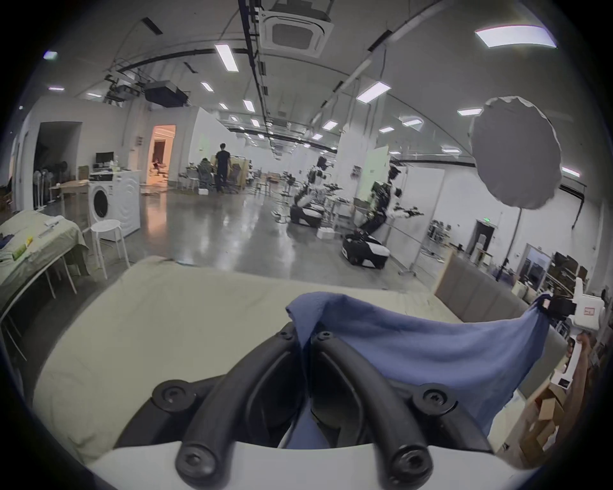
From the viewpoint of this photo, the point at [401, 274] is 105.4 inches away.
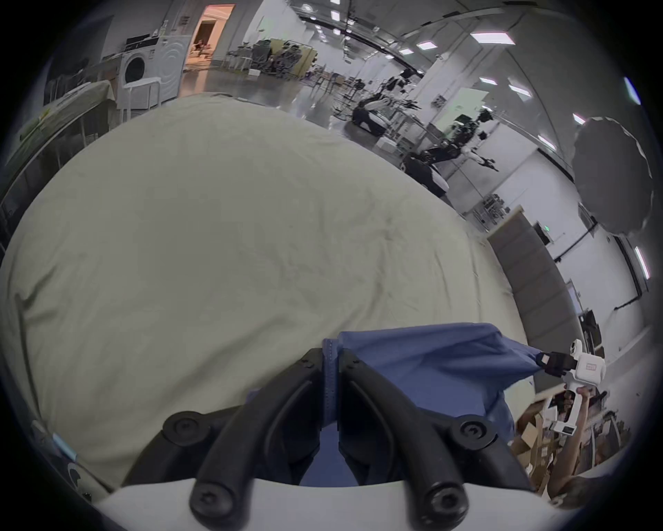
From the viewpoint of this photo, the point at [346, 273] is 12.7 inches away.
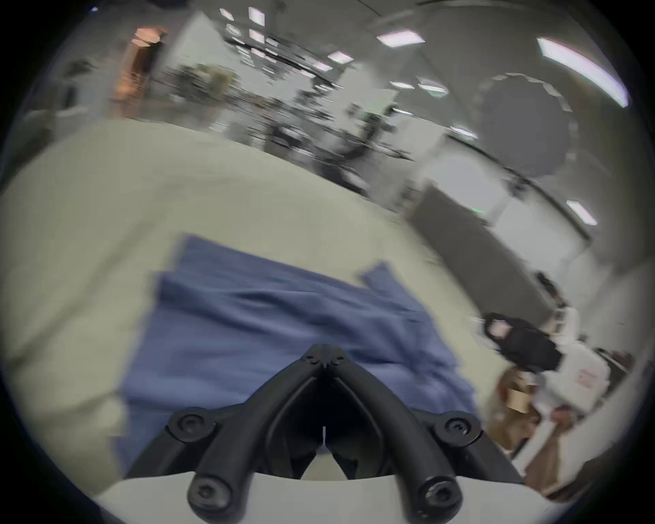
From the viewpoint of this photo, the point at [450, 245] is 39.8 inches away.
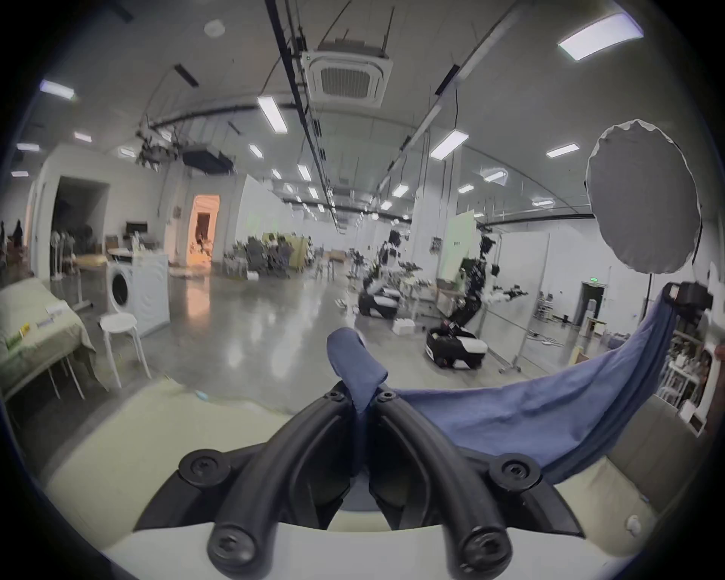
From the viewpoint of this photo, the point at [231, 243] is 223.4 inches away.
